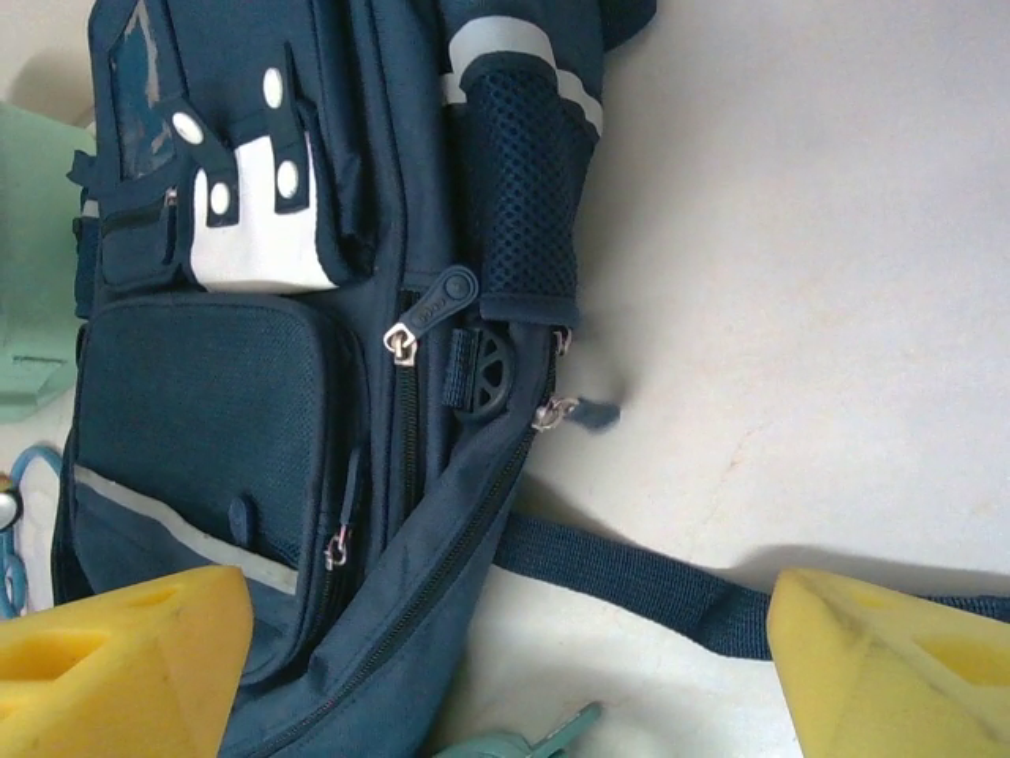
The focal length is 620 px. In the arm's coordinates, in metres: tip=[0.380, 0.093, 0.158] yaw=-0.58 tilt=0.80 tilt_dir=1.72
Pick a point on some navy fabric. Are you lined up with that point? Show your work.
Navy fabric: pixel (720, 615)
Where the gripper would land, going straight down: (745, 513)
Gap right in the picture: about -0.009 m
Gap up in the picture: about -0.034 m
Picture right, in the arm's axes = (cos(yaw), sin(yaw)) = (cos(-0.58), sin(-0.58)) = (0.836, -0.548)
Picture up, in the arm's axes = (-sin(yaw), cos(yaw)) = (0.548, 0.836)
Move = gap right * picture right + gap up * picture up = -0.009 * (0.836, -0.548) + (-0.034) * (0.548, 0.836) = (-0.026, -0.023) m
Goal = tip + move = (0.380, 0.093) + (-0.026, -0.023) = (0.354, 0.070) m
Distance to move = sqrt((-0.026)^2 + (-0.023)^2) = 0.035 m
Lined up (within 0.02 m)? 0.035 >= 0.02, so no
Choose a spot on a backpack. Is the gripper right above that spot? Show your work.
Backpack: pixel (332, 190)
Where the gripper would land, going straight down: (745, 513)
Gap right in the picture: about -0.116 m
Gap up in the picture: about 0.113 m
Picture right, in the arm's axes = (cos(yaw), sin(yaw)) = (cos(-0.58), sin(-0.58)) = (0.836, -0.548)
Picture up, in the arm's axes = (-sin(yaw), cos(yaw)) = (0.548, 0.836)
Move = gap right * picture right + gap up * picture up = -0.116 * (0.836, -0.548) + 0.113 * (0.548, 0.836) = (-0.035, 0.158) m
Goal = tip + move = (0.380, 0.093) + (-0.035, 0.158) = (0.345, 0.251) m
Distance to move = sqrt((-0.035)^2 + 0.158^2) = 0.162 m
Lined up (within 0.02 m)? 0.162 >= 0.02, so no
